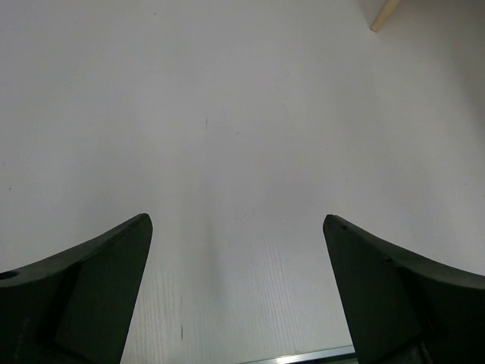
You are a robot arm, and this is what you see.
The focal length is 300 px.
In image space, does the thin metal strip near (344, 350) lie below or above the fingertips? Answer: Below.
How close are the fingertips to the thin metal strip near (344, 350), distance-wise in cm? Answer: 31.0 centimetres.
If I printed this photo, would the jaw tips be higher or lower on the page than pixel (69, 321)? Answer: Higher.
